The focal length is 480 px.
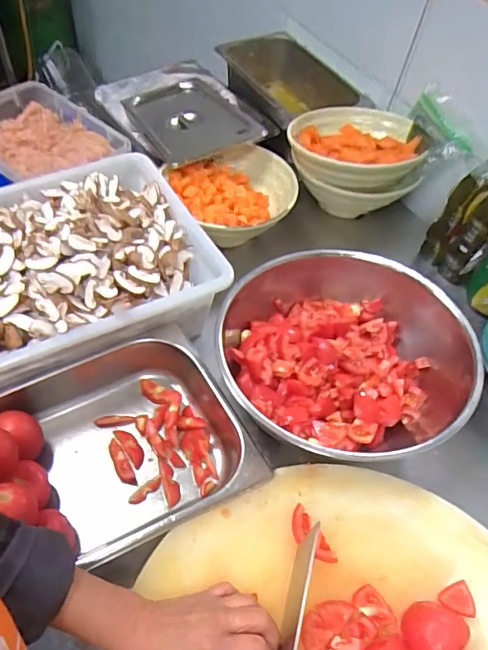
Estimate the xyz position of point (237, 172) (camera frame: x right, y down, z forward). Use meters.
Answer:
(-0.024, -0.256, 0.941)

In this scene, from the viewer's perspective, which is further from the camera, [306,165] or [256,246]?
[256,246]

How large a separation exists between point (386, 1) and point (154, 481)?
43.44 inches

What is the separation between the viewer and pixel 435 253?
35.46 inches

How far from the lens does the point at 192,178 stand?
2.972 feet

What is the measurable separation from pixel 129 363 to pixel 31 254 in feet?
0.620

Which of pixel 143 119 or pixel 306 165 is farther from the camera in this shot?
pixel 143 119

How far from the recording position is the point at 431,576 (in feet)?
1.582

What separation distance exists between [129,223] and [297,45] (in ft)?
2.205

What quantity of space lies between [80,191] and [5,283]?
0.731ft

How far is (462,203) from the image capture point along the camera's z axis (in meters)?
0.845

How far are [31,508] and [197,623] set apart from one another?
0.740 feet

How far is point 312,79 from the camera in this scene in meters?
1.131

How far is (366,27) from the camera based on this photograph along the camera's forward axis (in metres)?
1.320

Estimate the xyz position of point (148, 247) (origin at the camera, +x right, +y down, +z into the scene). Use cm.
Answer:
(-14.0, -9.7, 68.9)

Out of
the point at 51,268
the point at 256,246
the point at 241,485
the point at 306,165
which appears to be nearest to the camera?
the point at 241,485

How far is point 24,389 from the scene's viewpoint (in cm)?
60.4

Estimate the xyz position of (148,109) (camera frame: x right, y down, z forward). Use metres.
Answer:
(-0.212, -0.424, 1.080)

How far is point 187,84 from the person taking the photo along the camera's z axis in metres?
1.130

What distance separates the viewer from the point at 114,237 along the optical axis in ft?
2.242

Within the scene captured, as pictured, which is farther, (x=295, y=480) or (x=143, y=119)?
(x=143, y=119)

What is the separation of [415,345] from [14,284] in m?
0.536

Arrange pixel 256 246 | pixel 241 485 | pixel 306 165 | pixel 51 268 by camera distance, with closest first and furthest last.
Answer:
1. pixel 241 485
2. pixel 51 268
3. pixel 306 165
4. pixel 256 246
